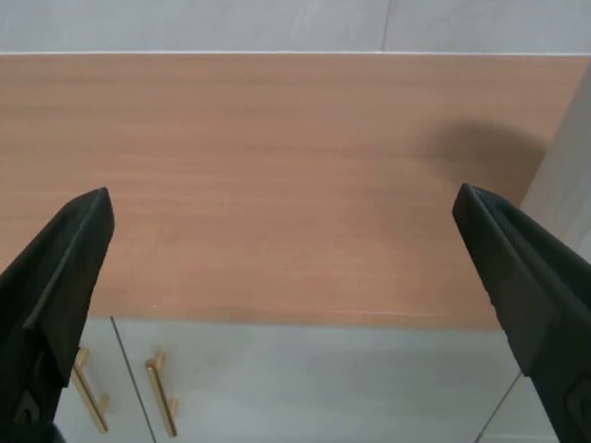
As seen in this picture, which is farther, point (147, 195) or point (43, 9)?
point (43, 9)

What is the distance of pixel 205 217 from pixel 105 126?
24.7cm

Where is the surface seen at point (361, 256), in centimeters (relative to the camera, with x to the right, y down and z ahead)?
(5.9, 3.1, 42.7)

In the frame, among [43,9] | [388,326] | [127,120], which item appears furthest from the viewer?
[43,9]

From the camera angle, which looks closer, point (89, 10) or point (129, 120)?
point (129, 120)

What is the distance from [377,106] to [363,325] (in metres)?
0.38

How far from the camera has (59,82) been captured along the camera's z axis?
0.70 m

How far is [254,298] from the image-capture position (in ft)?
1.26

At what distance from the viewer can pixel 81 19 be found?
2.494 feet

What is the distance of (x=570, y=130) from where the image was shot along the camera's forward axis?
39.2 centimetres

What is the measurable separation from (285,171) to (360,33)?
40.5cm

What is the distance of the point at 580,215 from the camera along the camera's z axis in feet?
1.29

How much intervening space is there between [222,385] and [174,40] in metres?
0.61

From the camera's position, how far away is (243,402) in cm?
48.2

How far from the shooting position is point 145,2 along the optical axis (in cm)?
74.8

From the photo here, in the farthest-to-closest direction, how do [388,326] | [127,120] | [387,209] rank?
[127,120] > [387,209] > [388,326]

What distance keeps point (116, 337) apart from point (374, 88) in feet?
1.71

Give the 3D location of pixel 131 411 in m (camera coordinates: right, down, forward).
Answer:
(-0.181, 0.210, 0.493)

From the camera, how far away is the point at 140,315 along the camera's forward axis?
363 mm

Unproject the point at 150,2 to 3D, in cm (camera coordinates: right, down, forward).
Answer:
(-24.3, -36.7, 74.8)

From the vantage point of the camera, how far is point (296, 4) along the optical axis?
30.20 inches

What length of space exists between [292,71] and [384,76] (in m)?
0.15

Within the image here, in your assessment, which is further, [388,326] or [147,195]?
[147,195]
